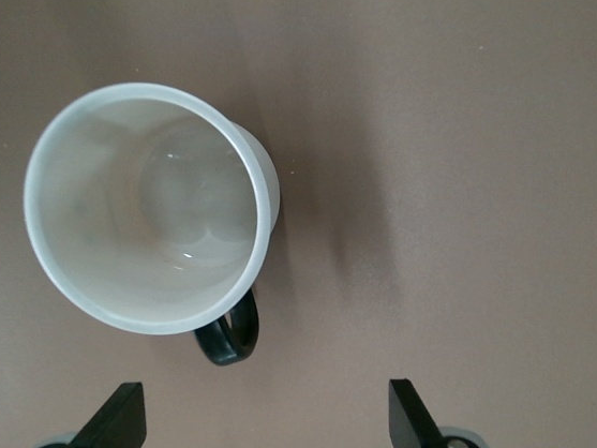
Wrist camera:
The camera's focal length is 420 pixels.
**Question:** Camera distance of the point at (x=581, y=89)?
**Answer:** Approximately 0.222 m

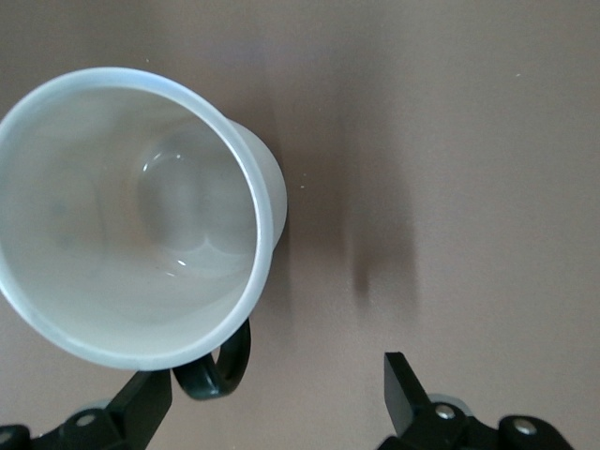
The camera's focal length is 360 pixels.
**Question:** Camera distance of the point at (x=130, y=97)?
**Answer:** Approximately 0.130 m

